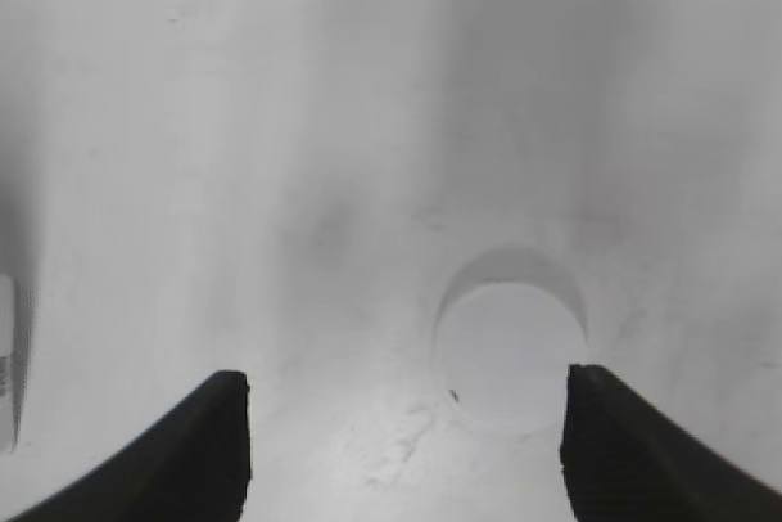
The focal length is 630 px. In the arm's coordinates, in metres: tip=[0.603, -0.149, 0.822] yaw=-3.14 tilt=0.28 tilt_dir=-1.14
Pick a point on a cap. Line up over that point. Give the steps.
Cap: at (509, 337)
Spot straight below the gripper: (421, 364)
Error right in the image: about 0.021 m
Error up in the image: about 0.007 m
Image right, in the arm's axes = (cos(yaw), sin(yaw)) = (cos(-3.14), sin(-3.14)) = (-1.000, -0.002)
Image up, in the arm's axes = (-sin(yaw), cos(yaw)) = (0.002, -1.000)
Move = error right * image right + error up * image up = 0.021 * (-1.000, -0.002) + 0.007 * (0.002, -1.000) = (-0.021, -0.007) m
Target = tip + move = (0.603, -0.149) + (-0.021, -0.007) = (0.582, -0.156) m
Length of the move = sqrt((-0.021)^2 + (-0.007)^2) = 0.022 m
Lined up before the move (within 0.02 m)? 0.022 >= 0.02, so no
